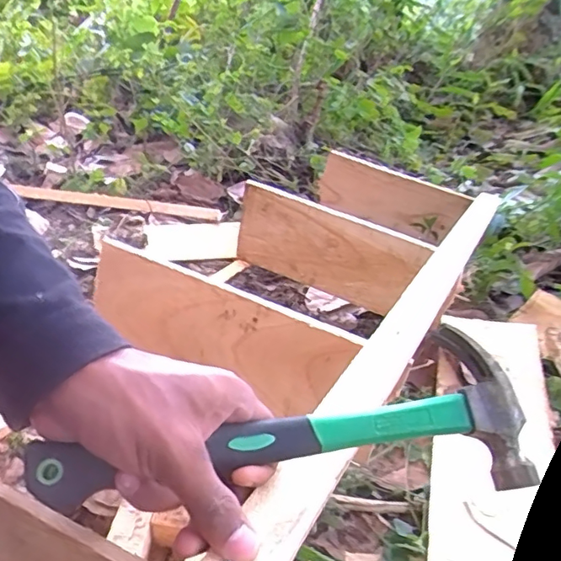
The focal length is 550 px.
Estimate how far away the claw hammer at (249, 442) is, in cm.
28.6
